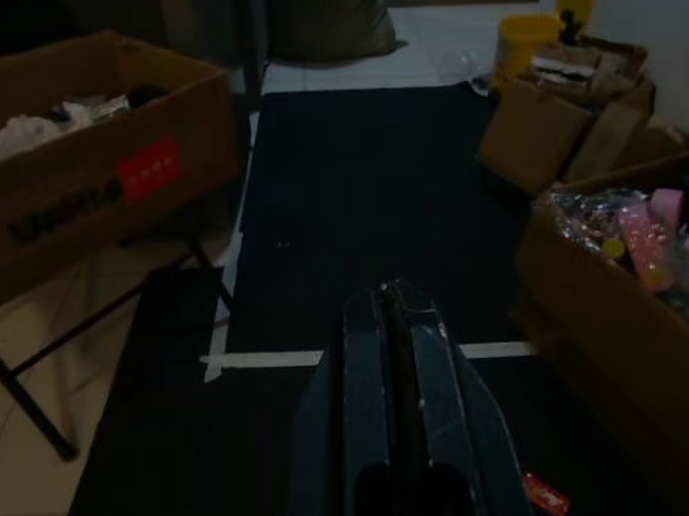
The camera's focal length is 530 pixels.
How far does point <531, 94> lie from the point of view of this shot? Roughly is fine.
=> 133 cm
How far does point <232, 131> lie from the point of view of this shot? Roughly is fine.
=> 84 cm
How far does point <578, 342> lie from the point of view of this shot? Roughly is fine.
=> 92 cm
